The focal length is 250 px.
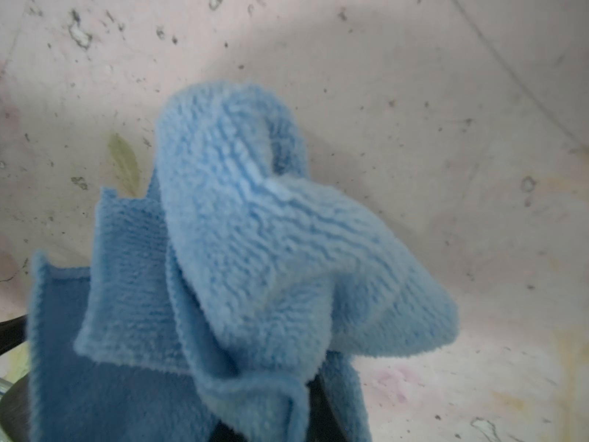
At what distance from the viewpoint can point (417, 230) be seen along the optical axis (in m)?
0.103

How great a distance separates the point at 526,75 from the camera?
0.083 m

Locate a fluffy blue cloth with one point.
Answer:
(258, 249)

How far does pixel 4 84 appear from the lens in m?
0.108

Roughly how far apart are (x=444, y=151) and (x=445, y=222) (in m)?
0.025

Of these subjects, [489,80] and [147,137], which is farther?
[147,137]

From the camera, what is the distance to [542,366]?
0.116m

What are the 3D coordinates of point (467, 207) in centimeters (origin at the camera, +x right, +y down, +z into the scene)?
(6.3, -0.5, 9.8)

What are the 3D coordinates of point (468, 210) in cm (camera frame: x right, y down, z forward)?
(6.4, -0.4, 9.8)

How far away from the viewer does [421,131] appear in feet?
0.300

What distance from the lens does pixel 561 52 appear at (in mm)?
80

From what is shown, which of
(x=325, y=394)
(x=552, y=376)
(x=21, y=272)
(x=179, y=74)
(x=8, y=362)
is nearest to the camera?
(x=325, y=394)

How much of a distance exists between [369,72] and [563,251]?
92 mm

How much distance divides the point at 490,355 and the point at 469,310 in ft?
0.080

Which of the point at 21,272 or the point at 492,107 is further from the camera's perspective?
the point at 21,272

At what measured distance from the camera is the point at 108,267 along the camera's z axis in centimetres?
6.9

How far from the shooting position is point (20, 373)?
0.640 feet

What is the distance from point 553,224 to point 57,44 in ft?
0.683
